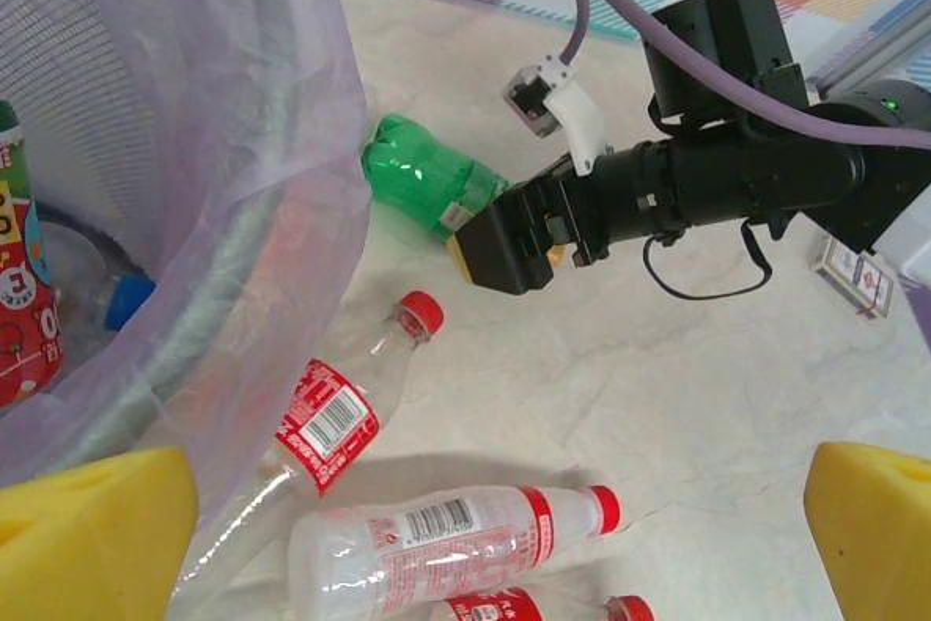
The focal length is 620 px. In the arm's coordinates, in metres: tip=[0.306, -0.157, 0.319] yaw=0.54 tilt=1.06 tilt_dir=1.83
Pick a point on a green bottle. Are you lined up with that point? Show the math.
Green bottle: at (417, 173)
Where the gripper would land, going straight down: (247, 574)
Gap right in the picture ≈ 0.056 m
Gap up in the picture ≈ 0.237 m
Picture right, in the arm's axes = (cos(yaw), sin(yaw)) = (cos(0.54), sin(0.54)) = (0.858, 0.514)
Picture up, in the arm's axes = (-sin(yaw), cos(yaw)) = (-0.514, 0.858)
Move = gap right × picture right + gap up × picture up = 0.056 × (0.858, 0.514) + 0.237 × (-0.514, 0.858) = (-0.074, 0.232) m
New position = tip + move = (0.306, -0.157) + (-0.074, 0.232) = (0.232, 0.075) m
Distance to move = √((-0.074)² + 0.232²) = 0.244 m
Lined up (within 0.02 m)? 0.244 ≥ 0.02, so no
